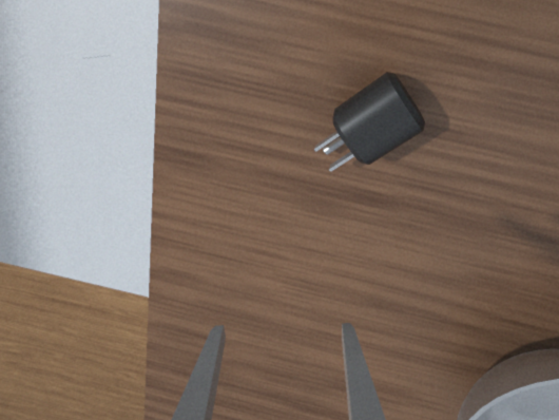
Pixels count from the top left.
### The plug seen at x=373, y=121 and pixel x=88, y=358: which one is nearer to the camera?
a) pixel x=88, y=358
b) the plug seen at x=373, y=121
b)

### The bowl seen at x=550, y=409 to the plug seen at x=373, y=121, how far?
a) 13.3 centimetres
b) 23.7 centimetres
c) 75.5 centimetres
d) 42.3 centimetres
b)

### i need the depth for the bowl seen at x=550, y=409
a) 53.9 centimetres
b) 28.8 centimetres
c) 15.4 centimetres
b)

